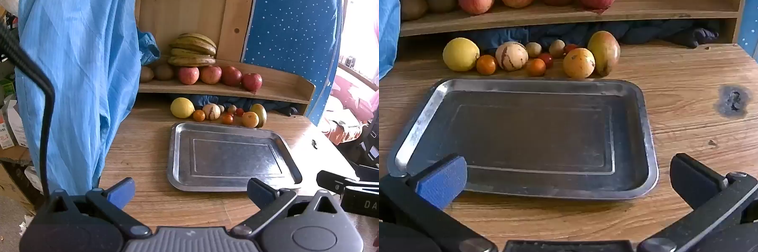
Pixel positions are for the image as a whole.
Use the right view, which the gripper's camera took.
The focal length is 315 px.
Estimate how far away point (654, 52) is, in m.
0.543
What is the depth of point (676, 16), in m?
0.529
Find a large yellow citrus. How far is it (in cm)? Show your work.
Pixel: (460, 54)
Opposite edges: (452, 70), (469, 39)
Apparent size = sqrt((469 - 452)^2 + (70 - 39)^2) = 35 px
Physical size: about 5.7 cm
Depth = focal length * physical size / apparent size = 315 * 5.7 / 35 = 51.3 cm
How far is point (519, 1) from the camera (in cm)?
53.0
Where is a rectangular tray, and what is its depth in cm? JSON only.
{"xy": [628, 93], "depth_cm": 43.3}
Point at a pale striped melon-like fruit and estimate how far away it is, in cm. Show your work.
Pixel: (510, 56)
Opposite edges: (497, 61), (527, 51)
Apparent size = sqrt((527 - 497)^2 + (61 - 51)^2) = 32 px
Physical size: about 5.0 cm
Depth = focal length * physical size / apparent size = 315 * 5.0 / 32 = 49.2 cm
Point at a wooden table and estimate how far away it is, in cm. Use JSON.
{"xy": [711, 139], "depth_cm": 35.9}
